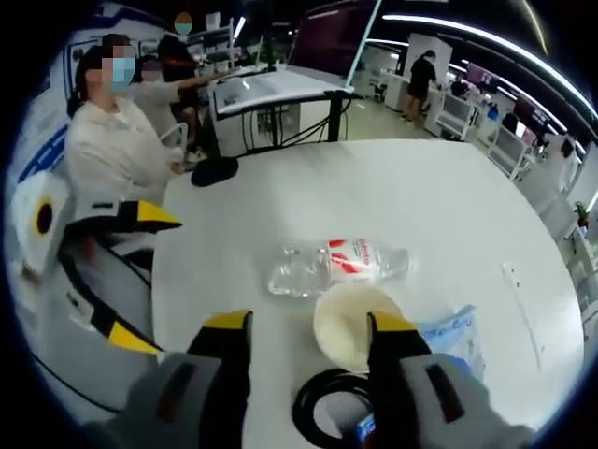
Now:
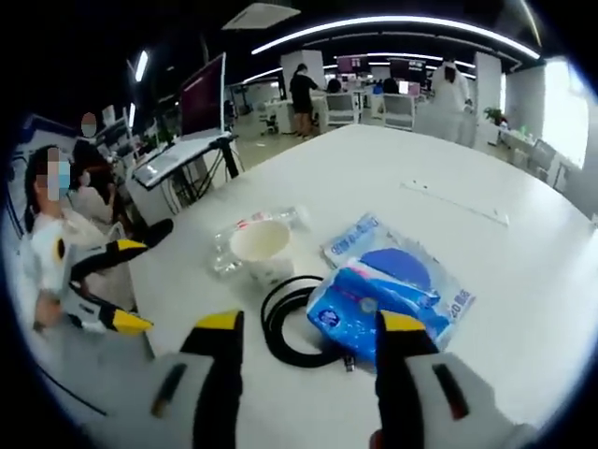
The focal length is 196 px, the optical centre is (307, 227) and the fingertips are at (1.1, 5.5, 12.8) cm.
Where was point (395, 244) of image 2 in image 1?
[468, 355]
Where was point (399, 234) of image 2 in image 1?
[478, 345]
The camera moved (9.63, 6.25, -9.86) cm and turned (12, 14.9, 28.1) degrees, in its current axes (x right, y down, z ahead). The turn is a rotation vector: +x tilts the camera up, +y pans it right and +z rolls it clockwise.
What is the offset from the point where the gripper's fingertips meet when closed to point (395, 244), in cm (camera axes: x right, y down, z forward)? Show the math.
Match in image 1: (468, 355)
Lens distortion: too large to triangulate
Depth ≈ 26.9 cm
Right of the camera ≈ 13.0 cm
Down from the camera ≈ 2.6 cm
Offset = (right, down, depth) − fingertips = (13.0, 2.6, 26.9) − (1.1, 5.5, 12.8) = (11.9, -2.9, 14.1) cm
Between the fingers? no
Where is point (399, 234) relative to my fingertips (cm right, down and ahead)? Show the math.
Match in image 1: (478, 345)
Lens distortion: too large to triangulate
Depth ≈ 28.0 cm
Right of the camera ≈ 14.2 cm
Down from the camera ≈ 1.1 cm
Offset = (right, down, depth) − fingertips = (14.2, 1.1, 28.0) − (1.1, 5.5, 12.8) = (13.1, -4.4, 15.2) cm
Between the fingers? no
